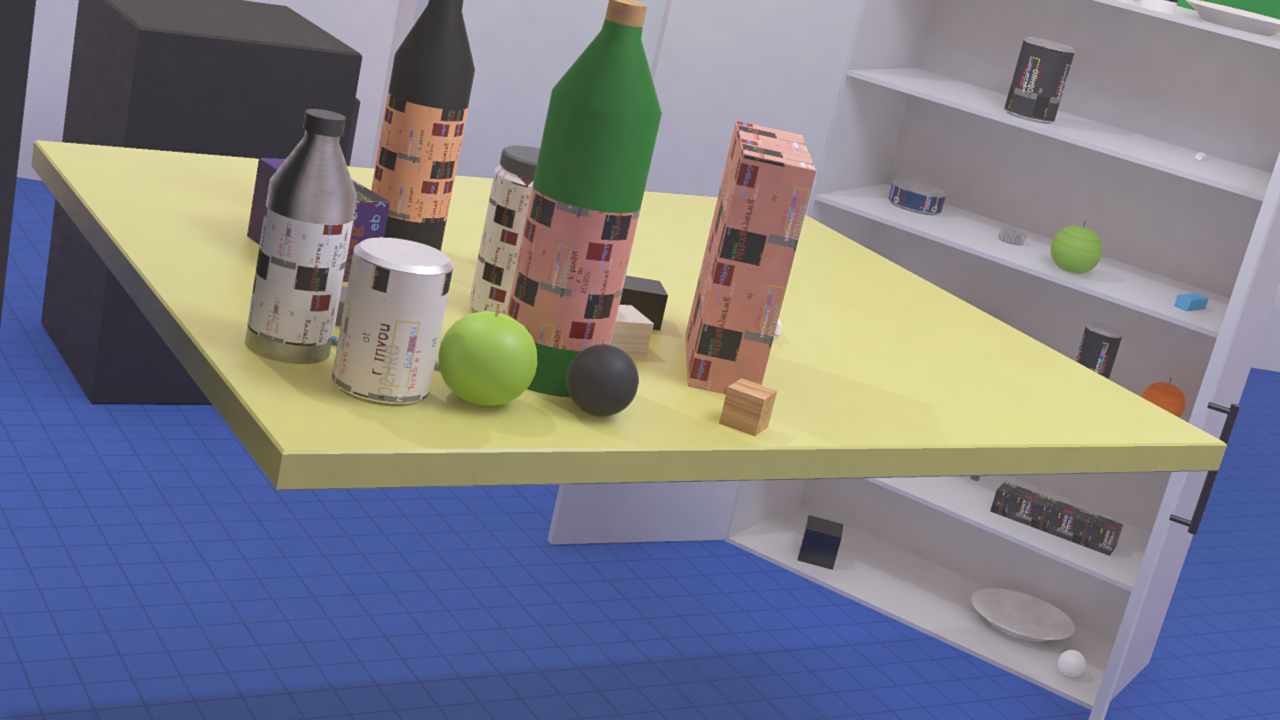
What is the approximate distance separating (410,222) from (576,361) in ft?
1.185

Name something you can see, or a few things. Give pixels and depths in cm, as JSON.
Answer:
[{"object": "can", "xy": [392, 321], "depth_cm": 127.5}, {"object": "bottle", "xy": [303, 248], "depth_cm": 131.2}]

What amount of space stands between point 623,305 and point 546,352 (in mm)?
201

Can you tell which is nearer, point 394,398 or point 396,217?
point 394,398

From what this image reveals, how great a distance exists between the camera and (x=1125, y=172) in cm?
265.2

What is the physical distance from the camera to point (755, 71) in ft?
8.285

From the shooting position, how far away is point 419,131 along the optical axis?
1625 mm

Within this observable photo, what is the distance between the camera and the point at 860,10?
257.1 centimetres

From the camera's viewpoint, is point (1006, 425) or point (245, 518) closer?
point (1006, 425)

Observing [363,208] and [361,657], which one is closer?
[363,208]

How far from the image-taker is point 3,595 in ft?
7.161

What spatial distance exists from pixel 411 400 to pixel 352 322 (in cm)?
7.3

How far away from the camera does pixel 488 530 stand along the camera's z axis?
267.6 centimetres

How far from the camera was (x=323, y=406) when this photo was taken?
4.176 ft

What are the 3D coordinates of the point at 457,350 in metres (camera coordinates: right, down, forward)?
(-0.137, -0.007, 1.313)

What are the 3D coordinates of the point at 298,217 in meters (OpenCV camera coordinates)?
(-0.254, -0.106, 1.305)

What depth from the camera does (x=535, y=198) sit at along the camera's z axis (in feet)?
4.511

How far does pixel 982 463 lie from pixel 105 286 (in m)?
1.668
